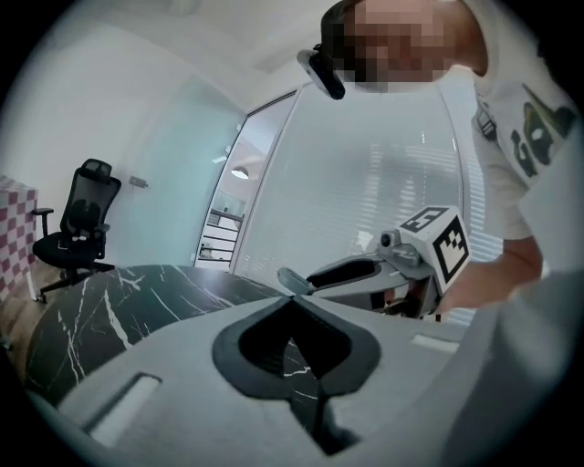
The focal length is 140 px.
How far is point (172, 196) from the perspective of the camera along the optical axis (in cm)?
124.9

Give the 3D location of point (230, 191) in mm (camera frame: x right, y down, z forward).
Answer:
(-1074, -695, 2183)

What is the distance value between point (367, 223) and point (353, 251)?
0.134 m

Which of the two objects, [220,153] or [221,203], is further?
[221,203]

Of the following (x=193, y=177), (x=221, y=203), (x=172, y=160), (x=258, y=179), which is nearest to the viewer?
(x=258, y=179)

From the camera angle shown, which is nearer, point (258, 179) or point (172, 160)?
point (258, 179)

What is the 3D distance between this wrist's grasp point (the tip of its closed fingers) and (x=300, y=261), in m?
0.600

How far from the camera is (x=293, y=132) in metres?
0.917

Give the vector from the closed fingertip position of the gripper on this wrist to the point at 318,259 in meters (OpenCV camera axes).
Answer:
(0.115, 0.081, 0.539)

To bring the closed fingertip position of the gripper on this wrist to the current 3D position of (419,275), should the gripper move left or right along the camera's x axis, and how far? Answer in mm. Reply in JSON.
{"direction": "right", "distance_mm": 119}

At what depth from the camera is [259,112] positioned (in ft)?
4.874

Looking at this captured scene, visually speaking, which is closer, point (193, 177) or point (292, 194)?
point (292, 194)

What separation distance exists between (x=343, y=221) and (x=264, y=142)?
2059mm

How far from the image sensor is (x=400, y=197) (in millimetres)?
493

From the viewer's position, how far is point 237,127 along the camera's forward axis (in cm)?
161.5

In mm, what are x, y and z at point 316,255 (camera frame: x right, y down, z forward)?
(111, 118, 660)

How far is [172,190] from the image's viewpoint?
1240 millimetres

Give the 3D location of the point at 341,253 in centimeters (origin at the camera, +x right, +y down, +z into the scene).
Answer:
(21.7, 9.6, 59.6)

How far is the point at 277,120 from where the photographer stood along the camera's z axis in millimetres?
1501

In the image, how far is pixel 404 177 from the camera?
48.8 centimetres

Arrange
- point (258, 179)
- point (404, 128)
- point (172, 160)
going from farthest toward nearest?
point (172, 160), point (258, 179), point (404, 128)

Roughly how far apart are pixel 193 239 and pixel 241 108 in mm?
1989

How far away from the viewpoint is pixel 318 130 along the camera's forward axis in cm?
79.2

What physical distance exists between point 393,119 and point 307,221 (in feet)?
2.481

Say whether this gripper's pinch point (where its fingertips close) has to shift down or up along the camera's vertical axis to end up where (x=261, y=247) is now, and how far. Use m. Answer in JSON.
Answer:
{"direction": "down", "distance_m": 0.049}

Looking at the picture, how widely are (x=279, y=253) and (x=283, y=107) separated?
1662 millimetres

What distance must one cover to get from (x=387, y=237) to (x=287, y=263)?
615 mm
